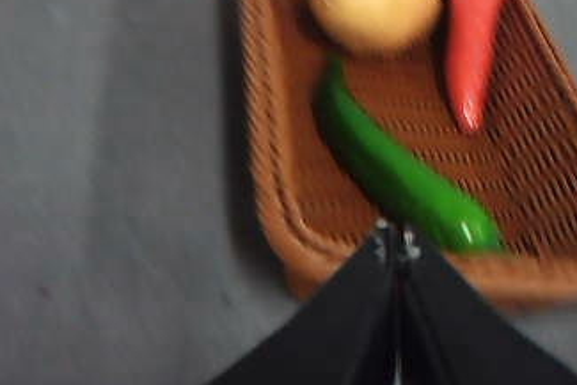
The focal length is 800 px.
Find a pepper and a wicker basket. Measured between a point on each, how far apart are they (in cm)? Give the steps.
Pepper: pixel (398, 169), depth ≈ 39.7 cm
Wicker basket: pixel (281, 194), depth ≈ 32.4 cm
Gap in the image plane ≈ 4.7 cm
Depth gap = 39.7 − 32.4 = 7.3 cm
Total distance = √(gap in the image plane² + depth gap²) = √(4.7² + 7.3²) = 8.7 cm
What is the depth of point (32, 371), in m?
0.300
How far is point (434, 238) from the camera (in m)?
0.380
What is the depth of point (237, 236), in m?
0.378
